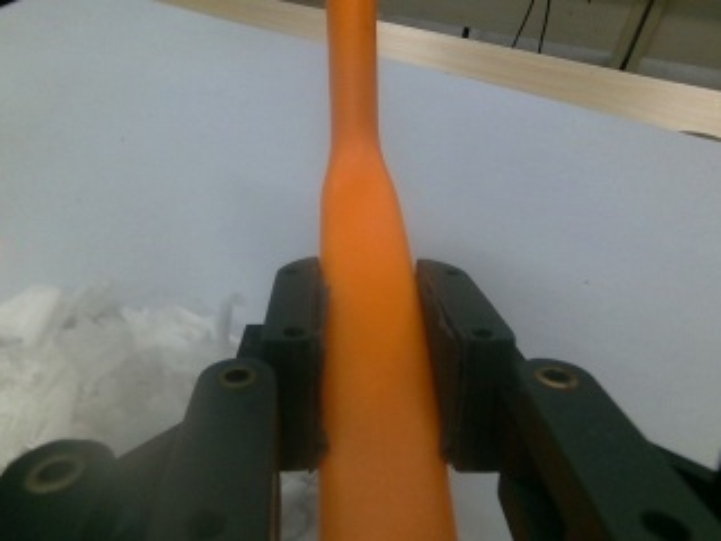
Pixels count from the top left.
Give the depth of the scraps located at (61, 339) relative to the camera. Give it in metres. 0.180
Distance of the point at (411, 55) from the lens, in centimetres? 37.7
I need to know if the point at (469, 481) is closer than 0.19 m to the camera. Yes.
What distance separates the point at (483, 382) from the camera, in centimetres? 7.6
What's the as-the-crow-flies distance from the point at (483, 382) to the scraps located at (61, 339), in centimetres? 16.9
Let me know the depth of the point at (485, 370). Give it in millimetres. 76
